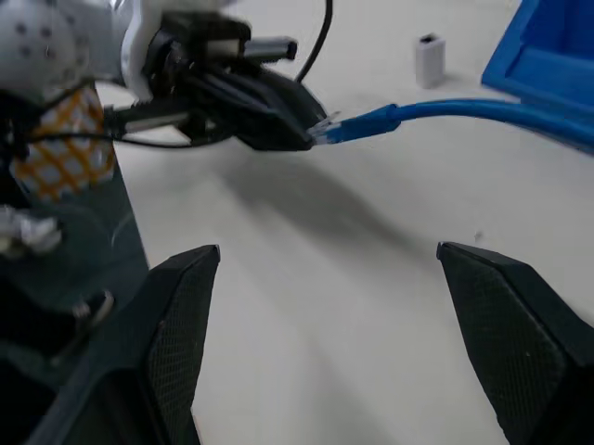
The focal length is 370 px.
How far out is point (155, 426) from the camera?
61mm

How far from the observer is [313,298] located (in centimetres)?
18.8

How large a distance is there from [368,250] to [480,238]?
57 millimetres

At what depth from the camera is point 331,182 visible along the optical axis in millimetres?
239

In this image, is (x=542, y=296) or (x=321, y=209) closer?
(x=542, y=296)

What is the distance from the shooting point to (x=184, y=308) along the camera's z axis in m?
0.07

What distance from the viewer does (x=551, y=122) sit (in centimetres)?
8.5

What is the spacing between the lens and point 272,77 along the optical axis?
0.589ft

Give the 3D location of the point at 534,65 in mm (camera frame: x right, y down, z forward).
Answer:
(134, -90, 200)

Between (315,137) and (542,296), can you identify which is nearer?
(542,296)

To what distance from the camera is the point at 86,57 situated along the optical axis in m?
0.22

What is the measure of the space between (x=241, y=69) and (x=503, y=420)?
0.18 meters

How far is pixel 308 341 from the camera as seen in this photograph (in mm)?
174

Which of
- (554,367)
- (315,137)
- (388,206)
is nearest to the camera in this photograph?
(554,367)

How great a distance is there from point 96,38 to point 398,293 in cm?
22.3

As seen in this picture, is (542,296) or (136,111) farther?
(136,111)

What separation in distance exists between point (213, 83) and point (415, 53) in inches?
6.85

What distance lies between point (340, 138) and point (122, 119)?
4.08 inches

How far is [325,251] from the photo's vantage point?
8.08 inches

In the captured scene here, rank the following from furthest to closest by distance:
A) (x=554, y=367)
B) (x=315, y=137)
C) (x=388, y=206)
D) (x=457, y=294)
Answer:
(x=388, y=206) > (x=315, y=137) > (x=457, y=294) > (x=554, y=367)

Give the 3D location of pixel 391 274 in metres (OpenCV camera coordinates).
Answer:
(0.049, 0.025, 0.184)

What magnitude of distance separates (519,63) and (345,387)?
0.662 feet

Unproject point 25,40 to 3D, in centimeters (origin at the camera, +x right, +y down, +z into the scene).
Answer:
(-15.1, -10.5, 20.3)
